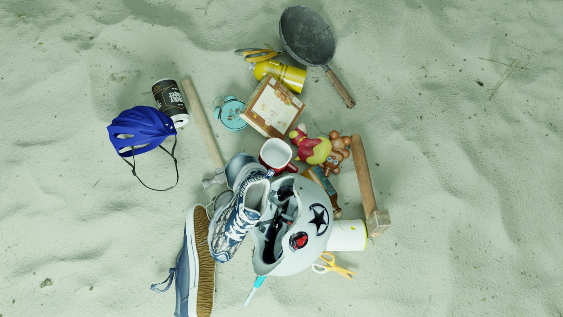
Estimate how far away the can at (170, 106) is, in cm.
113.2
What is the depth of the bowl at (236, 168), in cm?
109.0
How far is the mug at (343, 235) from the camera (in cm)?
108.3
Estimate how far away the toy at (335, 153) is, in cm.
114.6
